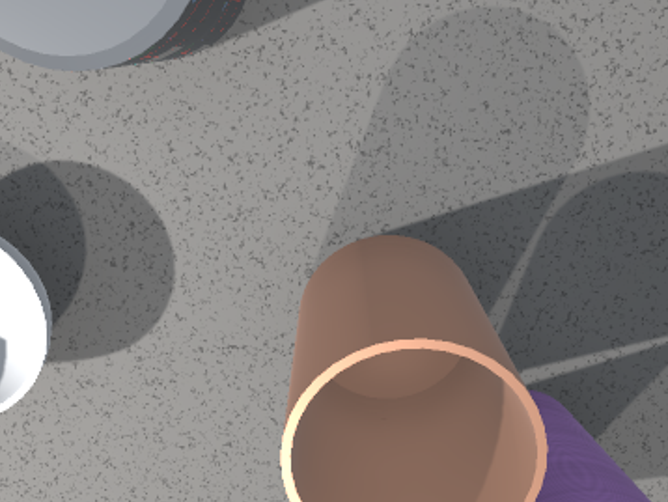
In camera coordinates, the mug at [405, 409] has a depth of thirty-two centimetres.
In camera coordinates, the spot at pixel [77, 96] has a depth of twenty-nine centimetres.
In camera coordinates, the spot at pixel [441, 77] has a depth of twenty-nine centimetres.
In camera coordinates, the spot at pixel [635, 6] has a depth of twenty-eight centimetres.
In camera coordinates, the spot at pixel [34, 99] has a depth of twenty-nine centimetres.
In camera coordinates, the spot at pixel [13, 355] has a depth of thirty-two centimetres.
